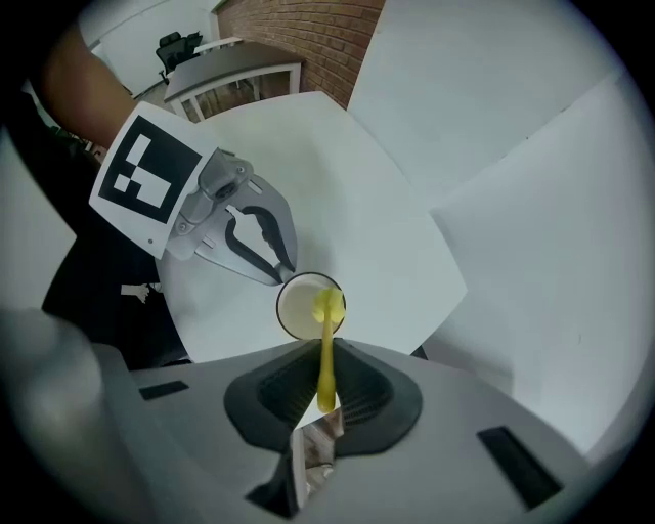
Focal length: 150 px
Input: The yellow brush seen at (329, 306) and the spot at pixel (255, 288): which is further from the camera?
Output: Probably the spot at pixel (255, 288).
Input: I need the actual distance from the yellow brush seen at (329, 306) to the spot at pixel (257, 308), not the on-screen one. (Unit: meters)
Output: That's roughly 0.157 m.
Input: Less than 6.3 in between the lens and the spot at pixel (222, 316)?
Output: No
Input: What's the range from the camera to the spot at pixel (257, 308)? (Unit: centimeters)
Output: It's about 24.3 cm away.
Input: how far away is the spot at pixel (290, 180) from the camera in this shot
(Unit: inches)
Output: Somewhere near 11.5 in.
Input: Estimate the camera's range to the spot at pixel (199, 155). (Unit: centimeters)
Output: That's 7.0 cm.
